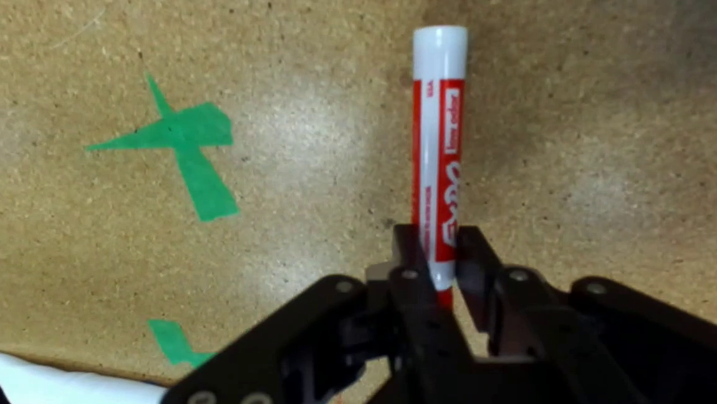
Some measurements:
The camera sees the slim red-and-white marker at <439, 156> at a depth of 154 millimeters.
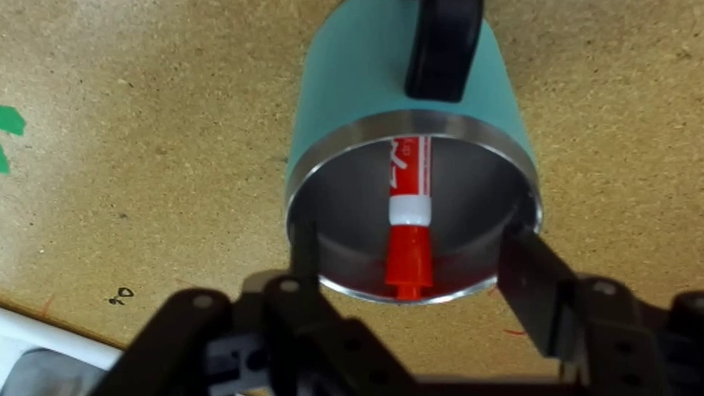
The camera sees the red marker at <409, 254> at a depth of 211 millimeters.
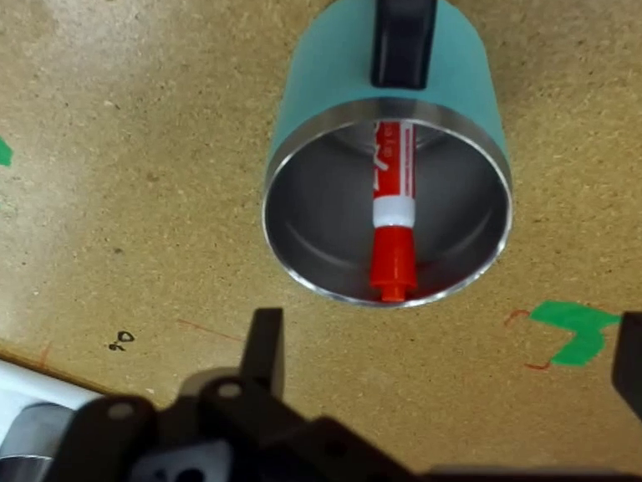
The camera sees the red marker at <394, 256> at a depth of 231 millimeters.
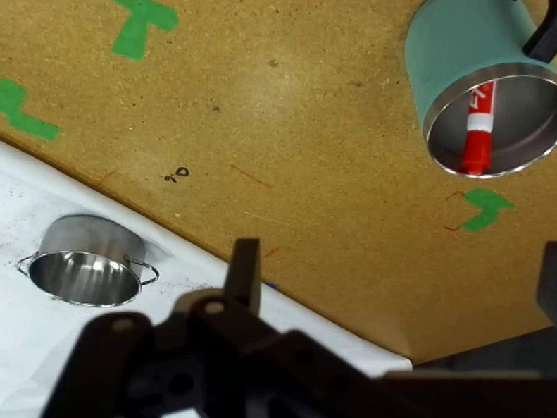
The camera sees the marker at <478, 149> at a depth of 340 millimeters.
